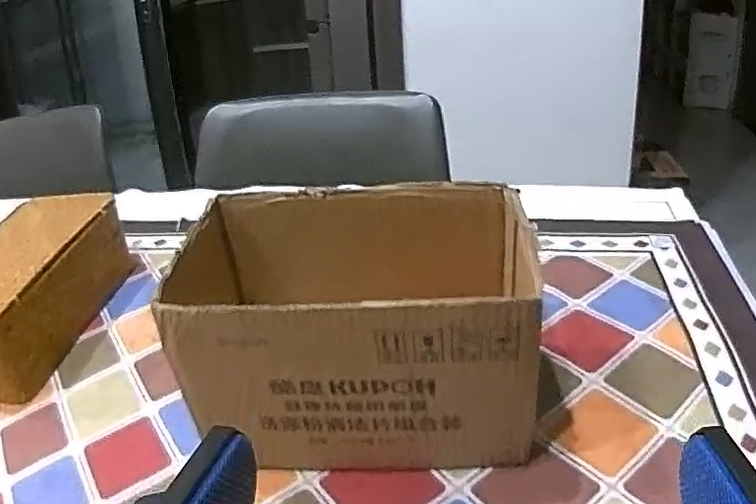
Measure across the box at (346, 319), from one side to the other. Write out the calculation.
Real span ~ 20.0 cm
Opposite edges: (345, 189), (348, 466)
Span in the image = sqrt((348 - 345)**2 + (466 - 189)**2) = 277 px
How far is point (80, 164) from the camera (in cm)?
90.5
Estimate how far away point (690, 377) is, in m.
0.481
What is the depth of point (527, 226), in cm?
39.2
